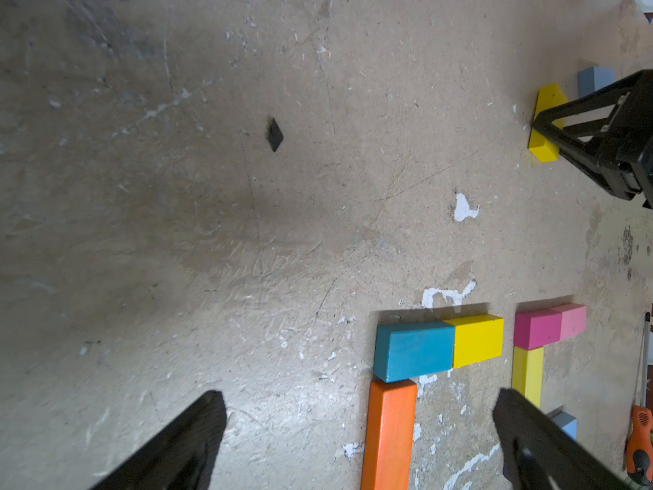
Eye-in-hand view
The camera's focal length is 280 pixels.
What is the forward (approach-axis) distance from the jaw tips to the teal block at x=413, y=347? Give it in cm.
7.4 centimeters.
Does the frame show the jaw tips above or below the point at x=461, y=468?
Above.
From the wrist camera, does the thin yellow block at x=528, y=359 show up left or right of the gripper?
Right.
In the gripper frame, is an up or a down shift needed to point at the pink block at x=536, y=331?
Down.
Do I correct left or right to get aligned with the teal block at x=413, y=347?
Right.
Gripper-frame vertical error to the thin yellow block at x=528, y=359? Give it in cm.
Down by 11.7 centimeters.
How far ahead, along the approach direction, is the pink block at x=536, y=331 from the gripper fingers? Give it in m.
0.141 meters.
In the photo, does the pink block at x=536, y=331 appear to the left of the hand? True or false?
False.
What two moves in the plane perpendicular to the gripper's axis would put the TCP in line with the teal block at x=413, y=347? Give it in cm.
Right by 3.2 centimeters and down by 4.8 centimeters.
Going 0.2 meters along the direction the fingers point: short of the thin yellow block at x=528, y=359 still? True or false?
False.
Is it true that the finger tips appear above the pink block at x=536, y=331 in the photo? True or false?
False.
